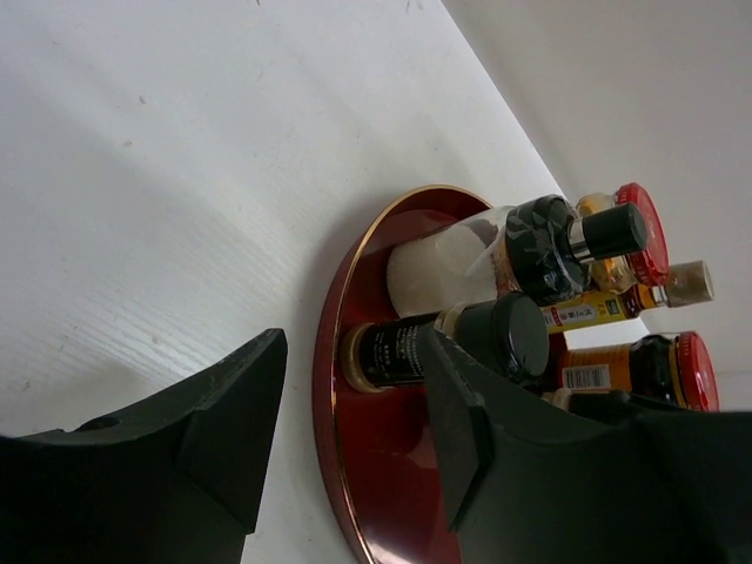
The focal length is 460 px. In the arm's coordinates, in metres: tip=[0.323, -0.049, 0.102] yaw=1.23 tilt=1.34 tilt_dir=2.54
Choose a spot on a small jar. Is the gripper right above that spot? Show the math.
Small jar: pixel (666, 367)
Where the gripper would land: (215, 371)
Error right in the image ≈ 0.257 m
Error up in the image ≈ 0.017 m
Image right, in the arm's axes = (cos(yaw), sin(yaw)) = (cos(1.23), sin(1.23)) = (0.334, 0.942)
Image up, in the arm's axes = (-sin(yaw), cos(yaw)) = (-0.942, 0.334)
Move = error right × image right + error up × image up = 0.257 × (0.334, 0.942) + 0.017 × (-0.942, 0.334) = (0.070, 0.248) m
Target = tip + move = (0.323, -0.049) + (0.070, 0.248) = (0.393, 0.199) m
Length of the move = √(0.070² + 0.248²) = 0.258 m
Lined up (within 0.02 m)? 0.258 ≥ 0.02, so no
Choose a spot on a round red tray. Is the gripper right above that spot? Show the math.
Round red tray: pixel (374, 441)
Where the gripper would land: (215, 371)
Error right in the image ≈ 0.101 m
Error up in the image ≈ -0.029 m
Image right, in the arm's axes = (cos(yaw), sin(yaw)) = (cos(1.23), sin(1.23)) = (0.334, 0.942)
Image up, in the arm's axes = (-sin(yaw), cos(yaw)) = (-0.942, 0.334)
Move = error right × image right + error up × image up = 0.101 × (0.334, 0.942) + (-0.029) × (-0.942, 0.334) = (0.061, 0.085) m
Target = tip + move = (0.323, -0.049) + (0.061, 0.085) = (0.384, 0.036) m
Length of the move = √(0.061² + 0.085²) = 0.105 m
Lined up (within 0.02 m)? 0.105 ≥ 0.02, so no
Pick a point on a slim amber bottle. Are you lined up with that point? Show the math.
Slim amber bottle: pixel (687, 287)
Where the gripper would land: (215, 371)
Error right in the image ≈ 0.243 m
Error up in the image ≈ 0.065 m
Image right, in the arm's axes = (cos(yaw), sin(yaw)) = (cos(1.23), sin(1.23)) = (0.334, 0.942)
Image up, in the arm's axes = (-sin(yaw), cos(yaw)) = (-0.942, 0.334)
Move = error right × image right + error up × image up = 0.243 × (0.334, 0.942) + 0.065 × (-0.942, 0.334) = (0.020, 0.251) m
Target = tip + move = (0.323, -0.049) + (0.020, 0.251) = (0.343, 0.202) m
Length of the move = √(0.020² + 0.251²) = 0.252 m
Lined up (within 0.02 m)? 0.252 ≥ 0.02, so no
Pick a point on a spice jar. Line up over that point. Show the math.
Spice jar: pixel (534, 247)
Where the gripper would land: (215, 371)
Error right in the image ≈ 0.105 m
Error up in the image ≈ 0.061 m
Image right, in the arm's axes = (cos(yaw), sin(yaw)) = (cos(1.23), sin(1.23)) = (0.334, 0.942)
Image up, in the arm's axes = (-sin(yaw), cos(yaw)) = (-0.942, 0.334)
Move = error right × image right + error up × image up = 0.105 × (0.334, 0.942) + 0.061 × (-0.942, 0.334) = (-0.022, 0.119) m
Target = tip + move = (0.323, -0.049) + (-0.022, 0.119) = (0.301, 0.070) m
Length of the move = √((-0.022)² + 0.119²) = 0.121 m
Lined up before the move (within 0.02 m)? 0.121 ≥ 0.02, so no
